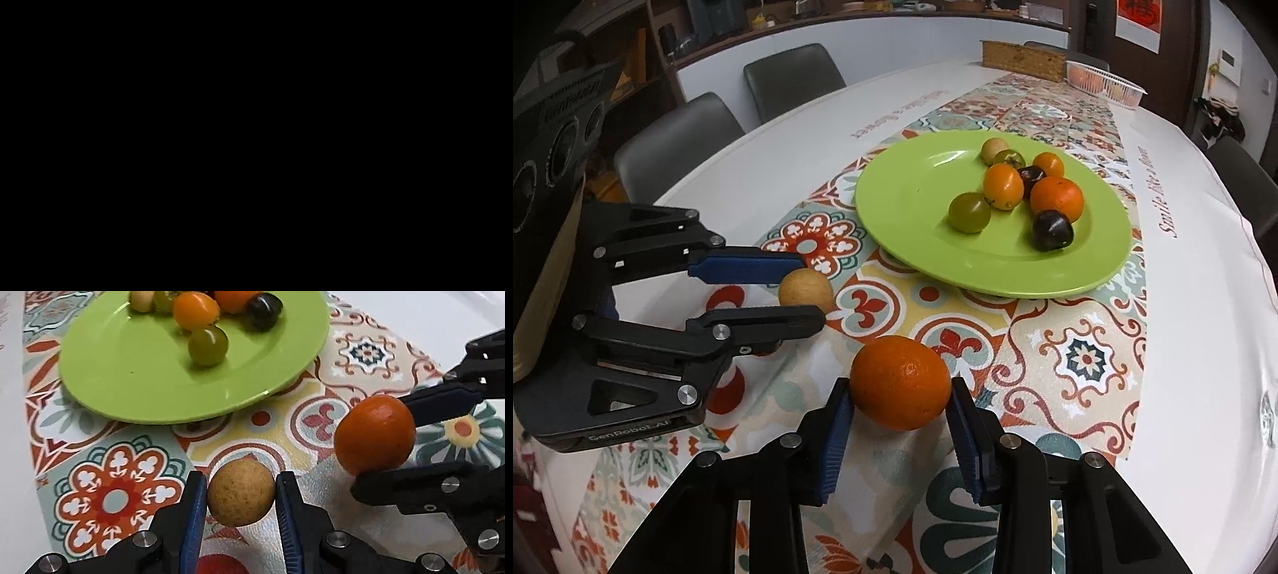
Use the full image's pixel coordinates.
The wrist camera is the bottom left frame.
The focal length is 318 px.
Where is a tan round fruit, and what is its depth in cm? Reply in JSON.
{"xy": [242, 491], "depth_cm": 11.1}
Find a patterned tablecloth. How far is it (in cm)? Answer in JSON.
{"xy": [121, 498], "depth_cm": 16.4}
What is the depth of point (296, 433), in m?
0.184
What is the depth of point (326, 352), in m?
0.227
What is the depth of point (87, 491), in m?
0.167
